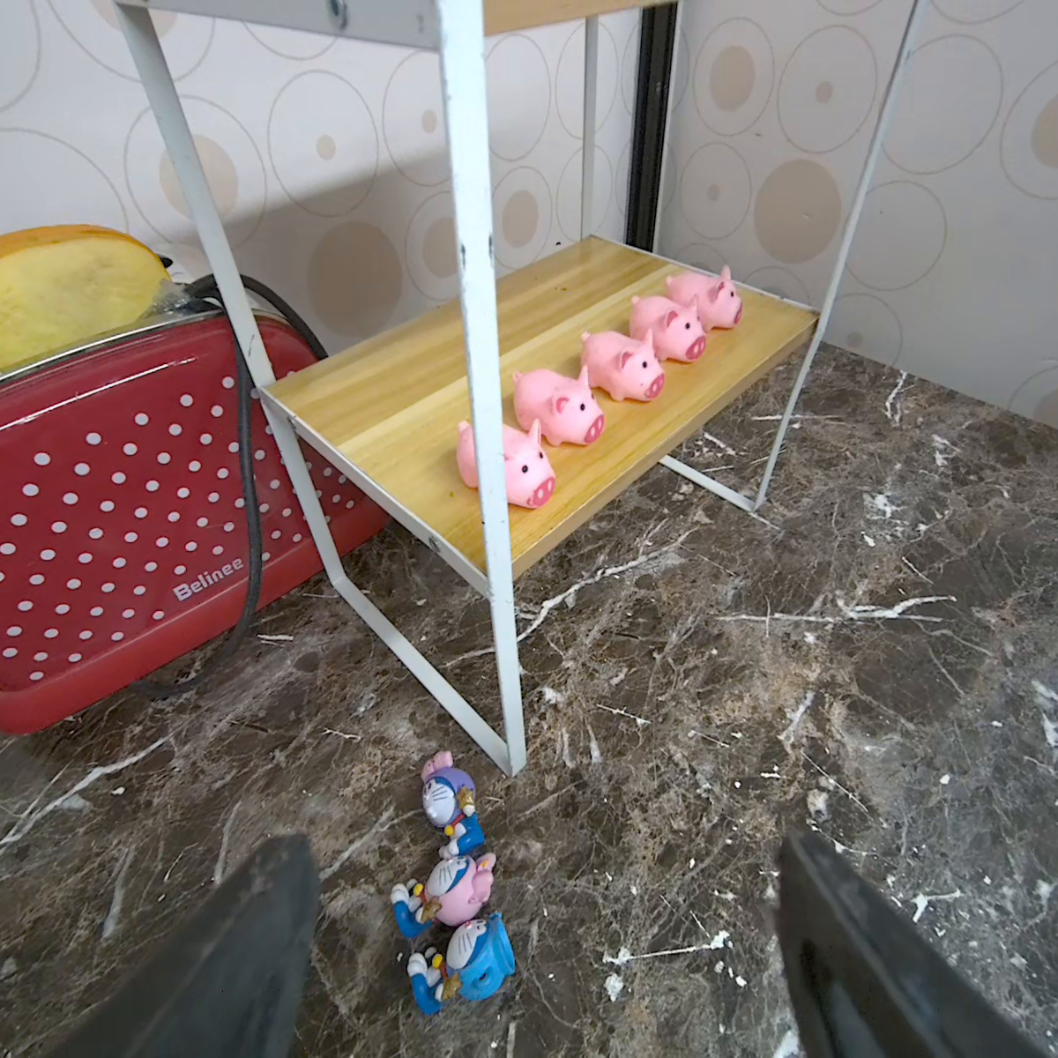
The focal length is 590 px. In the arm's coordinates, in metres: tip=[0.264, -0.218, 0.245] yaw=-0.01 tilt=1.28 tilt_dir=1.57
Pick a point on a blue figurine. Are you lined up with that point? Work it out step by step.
Blue figurine: at (474, 972)
Going straight down, the gripper lands: below the image
Gap right in the image: about -0.037 m
Gap up in the image: about 0.030 m
Image right, in the arm's axes = (cos(yaw), sin(yaw)) = (cos(-0.01), sin(-0.01)) = (1.000, -0.010)
Image up, in the arm's axes = (-sin(yaw), cos(yaw)) = (0.010, 1.000)
Move = gap right * image right + gap up * image up = -0.037 * (1.000, -0.010) + 0.030 * (0.010, 1.000) = (-0.037, 0.030) m
New position = tip + move = (0.264, -0.218) + (-0.037, 0.030) = (0.227, -0.188) m
Length of the move = sqrt((-0.037)^2 + 0.030^2) = 0.048 m
Lined up (within 0.02 m)? 0.048 >= 0.02, so no
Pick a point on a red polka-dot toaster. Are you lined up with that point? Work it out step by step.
Red polka-dot toaster: at (33, 509)
Going straight down, the gripper lands: below the image
Gap right in the image: about -0.266 m
Gap up in the image: about 0.194 m
Image right, in the arm's axes = (cos(yaw), sin(yaw)) = (cos(-0.01), sin(-0.01)) = (1.000, -0.010)
Image up, in the arm's axes = (-sin(yaw), cos(yaw)) = (0.010, 1.000)
Move = gap right * image right + gap up * image up = -0.266 * (1.000, -0.010) + 0.194 * (0.010, 1.000) = (-0.264, 0.197) m
New position = tip + move = (0.264, -0.218) + (-0.264, 0.197) = (0.000, -0.021) m
Length of the move = sqrt((-0.264)^2 + 0.197^2) = 0.329 m
Lined up (within 0.02 m)? 0.329 >= 0.02, so no
